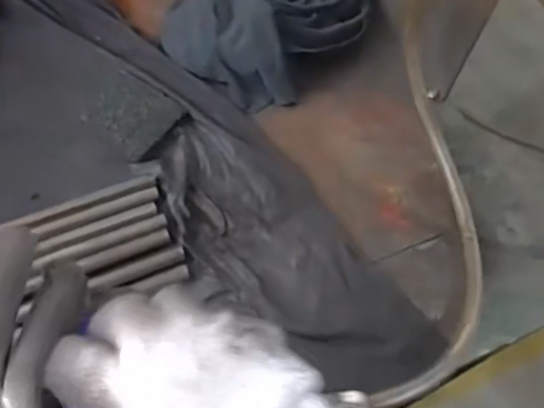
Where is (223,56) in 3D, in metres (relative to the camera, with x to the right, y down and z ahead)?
(-0.046, -0.141, 0.549)

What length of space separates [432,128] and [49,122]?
352 millimetres

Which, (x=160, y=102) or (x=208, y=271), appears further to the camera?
(x=160, y=102)

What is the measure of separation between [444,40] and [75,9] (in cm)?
37.3

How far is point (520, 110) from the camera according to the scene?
149.3 cm

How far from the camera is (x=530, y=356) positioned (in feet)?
3.53

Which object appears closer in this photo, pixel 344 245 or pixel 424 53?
pixel 344 245

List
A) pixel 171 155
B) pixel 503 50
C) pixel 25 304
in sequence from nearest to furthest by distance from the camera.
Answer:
1. pixel 25 304
2. pixel 171 155
3. pixel 503 50

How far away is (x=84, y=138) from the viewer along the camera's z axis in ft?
1.69

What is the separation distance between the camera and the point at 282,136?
0.54 m

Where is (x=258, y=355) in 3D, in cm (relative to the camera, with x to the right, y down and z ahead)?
(-0.7, 7.0, 26.7)

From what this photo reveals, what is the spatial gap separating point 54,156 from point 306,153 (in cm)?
22.7

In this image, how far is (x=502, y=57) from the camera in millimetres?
1503

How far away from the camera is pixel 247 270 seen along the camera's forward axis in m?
0.48

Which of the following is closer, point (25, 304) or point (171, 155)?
point (25, 304)

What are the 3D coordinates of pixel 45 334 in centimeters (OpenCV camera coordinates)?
(-11.0, 6.3, 27.6)

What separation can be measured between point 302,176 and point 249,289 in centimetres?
11.8

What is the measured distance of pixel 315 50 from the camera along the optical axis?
0.56m

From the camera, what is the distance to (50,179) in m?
0.50

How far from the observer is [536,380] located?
1094 millimetres

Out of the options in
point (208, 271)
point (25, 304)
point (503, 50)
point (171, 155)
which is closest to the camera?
point (25, 304)

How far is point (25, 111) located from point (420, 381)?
1.360ft

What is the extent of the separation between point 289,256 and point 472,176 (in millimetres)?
190
